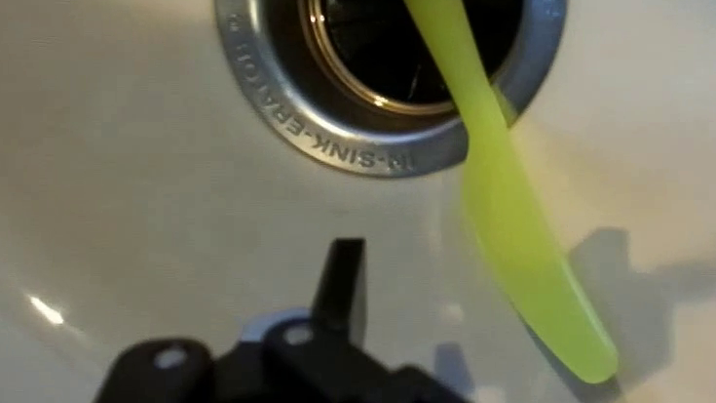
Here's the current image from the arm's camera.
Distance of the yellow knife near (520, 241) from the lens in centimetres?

Around 19.5 centimeters.

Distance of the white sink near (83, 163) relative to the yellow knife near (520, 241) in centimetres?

Around 16.1 centimeters.

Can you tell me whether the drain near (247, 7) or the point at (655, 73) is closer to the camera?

The point at (655, 73).

